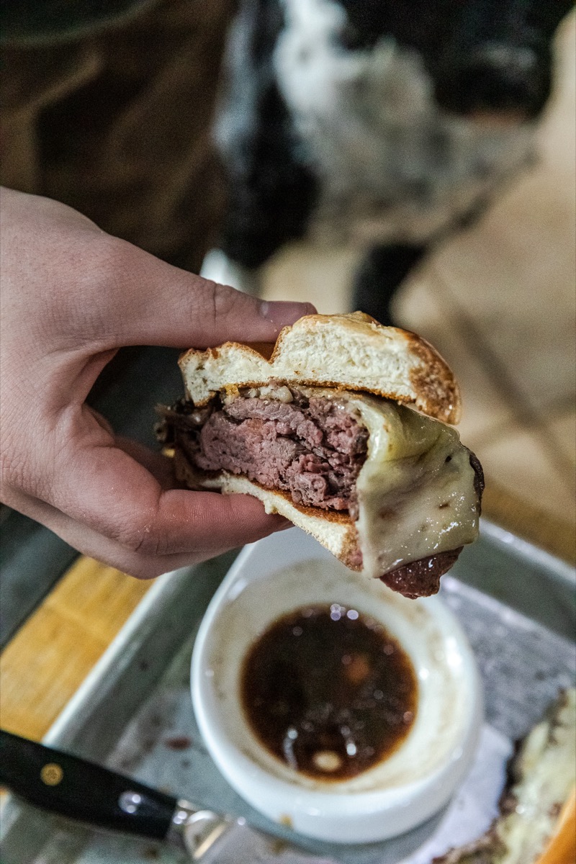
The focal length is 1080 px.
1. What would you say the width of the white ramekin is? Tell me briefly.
For the white ramekin, the width is 4 inches.
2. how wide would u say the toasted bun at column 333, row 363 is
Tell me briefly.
The estimated width of the toasted bun at column 333, row 363 is 3 inches.
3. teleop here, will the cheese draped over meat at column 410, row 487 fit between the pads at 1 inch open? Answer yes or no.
No.
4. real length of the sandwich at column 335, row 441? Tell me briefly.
The longest visible dimension of the sandwich at column 335, row 441 is 4 inches.
